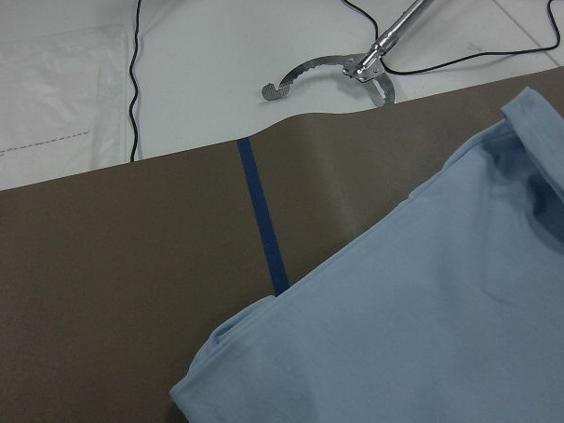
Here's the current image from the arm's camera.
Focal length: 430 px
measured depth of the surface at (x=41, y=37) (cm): 64.0
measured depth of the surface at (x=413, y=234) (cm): 27.6
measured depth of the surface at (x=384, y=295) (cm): 25.9
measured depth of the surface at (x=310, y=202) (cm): 31.1
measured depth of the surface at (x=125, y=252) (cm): 30.0
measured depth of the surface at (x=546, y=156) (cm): 27.9
